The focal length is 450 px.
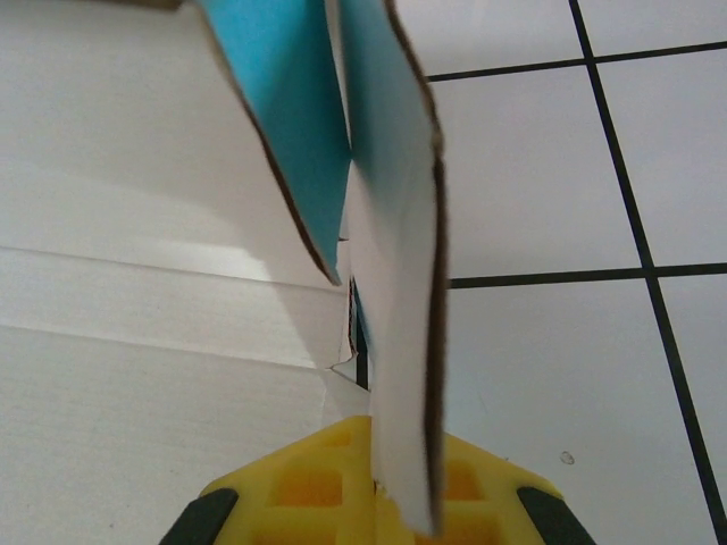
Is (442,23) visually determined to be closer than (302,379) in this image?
No

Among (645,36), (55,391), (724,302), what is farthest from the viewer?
(645,36)

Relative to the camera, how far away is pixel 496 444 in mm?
138

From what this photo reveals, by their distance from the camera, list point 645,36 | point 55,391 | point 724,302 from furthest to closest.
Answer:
point 645,36
point 55,391
point 724,302

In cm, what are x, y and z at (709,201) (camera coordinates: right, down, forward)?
(12.4, -2.7, 15.9)

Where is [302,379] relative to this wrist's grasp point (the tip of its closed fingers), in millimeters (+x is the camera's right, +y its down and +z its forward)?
(-23, 1, 62)

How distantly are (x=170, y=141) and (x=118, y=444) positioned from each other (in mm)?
134

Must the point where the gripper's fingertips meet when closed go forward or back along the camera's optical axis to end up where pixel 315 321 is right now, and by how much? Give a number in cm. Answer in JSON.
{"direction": "forward", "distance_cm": 7.0}

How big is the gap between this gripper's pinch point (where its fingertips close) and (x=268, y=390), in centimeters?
7.2

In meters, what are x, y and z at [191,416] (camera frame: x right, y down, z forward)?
(-0.060, 0.049, 0.156)

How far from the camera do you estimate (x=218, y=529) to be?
5.5 centimetres

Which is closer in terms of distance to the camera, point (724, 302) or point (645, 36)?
point (724, 302)

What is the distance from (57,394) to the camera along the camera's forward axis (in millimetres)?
167

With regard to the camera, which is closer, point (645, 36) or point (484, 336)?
point (484, 336)

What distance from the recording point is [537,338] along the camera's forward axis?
0.489 feet

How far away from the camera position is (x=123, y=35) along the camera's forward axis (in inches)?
9.73

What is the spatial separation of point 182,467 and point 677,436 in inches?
6.14

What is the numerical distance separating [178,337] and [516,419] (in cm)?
12.3

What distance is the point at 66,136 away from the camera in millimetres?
222

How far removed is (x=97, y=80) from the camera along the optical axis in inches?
9.28

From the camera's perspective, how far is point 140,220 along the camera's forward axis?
0.636 ft

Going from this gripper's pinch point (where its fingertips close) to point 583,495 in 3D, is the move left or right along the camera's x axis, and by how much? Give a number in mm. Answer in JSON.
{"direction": "right", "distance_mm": 62}

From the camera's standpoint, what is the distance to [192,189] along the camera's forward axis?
19.7 centimetres

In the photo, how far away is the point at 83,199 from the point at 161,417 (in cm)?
11.3

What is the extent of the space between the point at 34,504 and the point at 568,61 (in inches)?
10.54

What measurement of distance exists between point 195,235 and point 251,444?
3.48 inches

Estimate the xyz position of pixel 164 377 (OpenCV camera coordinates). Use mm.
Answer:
(-73, 37, 163)
